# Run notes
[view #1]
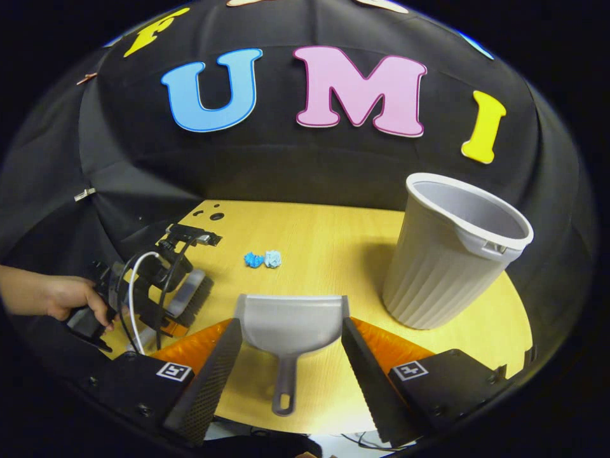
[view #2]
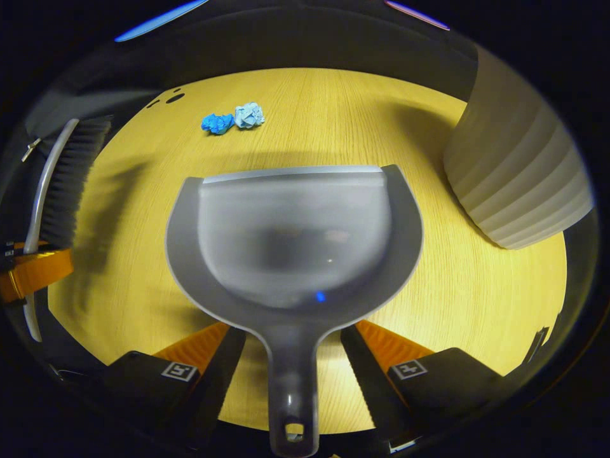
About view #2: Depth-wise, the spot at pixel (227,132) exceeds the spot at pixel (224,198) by 6.1 cm.
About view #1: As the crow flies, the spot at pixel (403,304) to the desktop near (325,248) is 27.1 cm.
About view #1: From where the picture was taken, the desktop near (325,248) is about 52.2 cm away.
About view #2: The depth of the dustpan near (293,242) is 16.1 cm.
